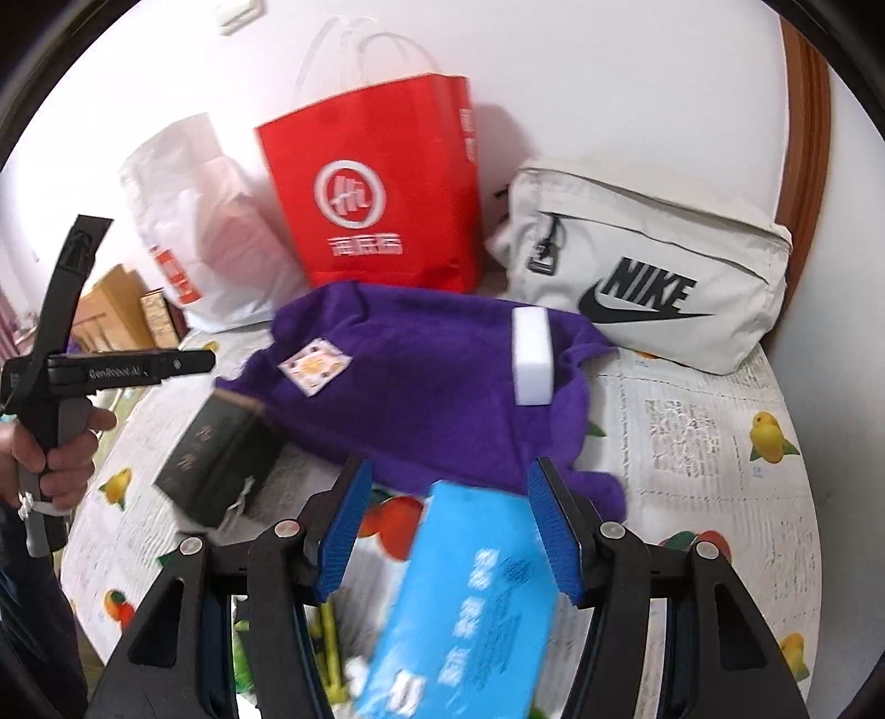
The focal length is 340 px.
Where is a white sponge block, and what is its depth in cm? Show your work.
Position in the image: (532, 365)
Opposite edges: (512, 356), (553, 356)
Apparent size = 553 − 512 = 41 px
True size ≈ 3.3 cm
Depth = focal length × true size / apparent size = 340 × 3.3 / 41 = 27.4 cm
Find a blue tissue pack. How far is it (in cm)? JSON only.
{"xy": [470, 598], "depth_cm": 15.0}
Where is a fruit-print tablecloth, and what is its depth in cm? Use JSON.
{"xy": [692, 443], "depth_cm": 24.9}
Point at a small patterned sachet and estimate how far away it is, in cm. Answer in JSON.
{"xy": [316, 365], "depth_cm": 35.8}
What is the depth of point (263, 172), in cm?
42.0
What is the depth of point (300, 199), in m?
0.342
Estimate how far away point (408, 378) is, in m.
0.338
